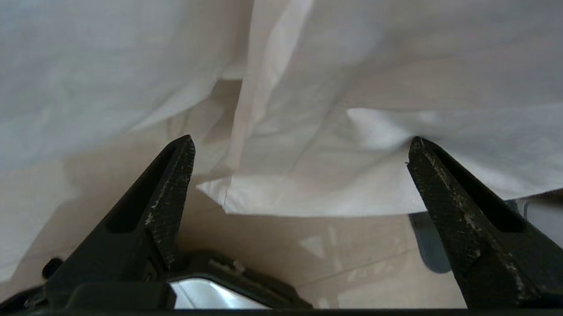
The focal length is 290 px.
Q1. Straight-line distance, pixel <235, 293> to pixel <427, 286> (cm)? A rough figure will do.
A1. Just about 53 cm.

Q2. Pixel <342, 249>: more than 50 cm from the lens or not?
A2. Yes

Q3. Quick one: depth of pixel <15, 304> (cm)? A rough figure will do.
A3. Roughly 34 cm from the viewpoint.

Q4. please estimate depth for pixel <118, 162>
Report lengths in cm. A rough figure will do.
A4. Estimated at 57 cm.

